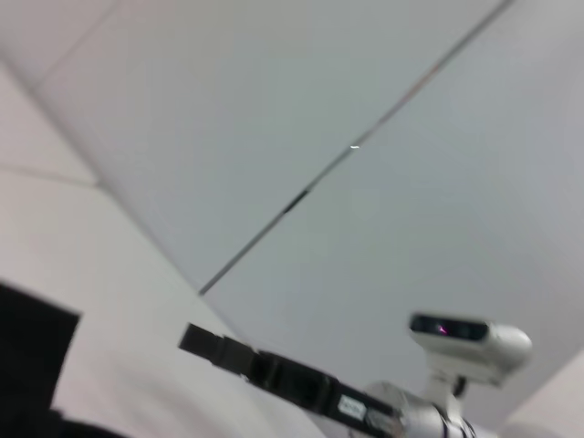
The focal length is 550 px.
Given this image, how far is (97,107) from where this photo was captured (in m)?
0.772

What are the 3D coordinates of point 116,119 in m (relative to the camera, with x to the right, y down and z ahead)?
(-0.232, -0.143, 0.767)

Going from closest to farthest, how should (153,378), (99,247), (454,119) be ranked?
(153,378) → (99,247) → (454,119)

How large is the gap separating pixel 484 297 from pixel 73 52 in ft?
2.091

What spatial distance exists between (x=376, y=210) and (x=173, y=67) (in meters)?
0.332

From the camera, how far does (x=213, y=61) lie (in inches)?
29.27

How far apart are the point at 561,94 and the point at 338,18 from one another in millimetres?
287

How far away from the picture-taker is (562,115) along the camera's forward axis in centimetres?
67.2

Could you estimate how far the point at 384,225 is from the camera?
0.708 meters

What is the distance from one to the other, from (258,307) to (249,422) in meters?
0.194

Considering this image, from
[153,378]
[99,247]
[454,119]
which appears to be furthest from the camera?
[454,119]

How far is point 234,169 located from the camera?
2.428ft

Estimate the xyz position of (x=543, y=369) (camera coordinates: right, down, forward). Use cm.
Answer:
(31.4, 17.8, 68.4)

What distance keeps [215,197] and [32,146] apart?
228 mm

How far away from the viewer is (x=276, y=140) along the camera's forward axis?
2.395ft

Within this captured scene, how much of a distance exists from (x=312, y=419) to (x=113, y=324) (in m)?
0.334

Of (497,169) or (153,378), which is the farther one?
(497,169)

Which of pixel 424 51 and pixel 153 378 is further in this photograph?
pixel 424 51

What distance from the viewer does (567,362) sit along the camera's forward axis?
0.679 meters

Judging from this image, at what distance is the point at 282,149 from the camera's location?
0.729m

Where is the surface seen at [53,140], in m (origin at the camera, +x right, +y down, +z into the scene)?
(-0.307, -0.109, 0.743)

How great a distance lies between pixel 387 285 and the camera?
710 mm
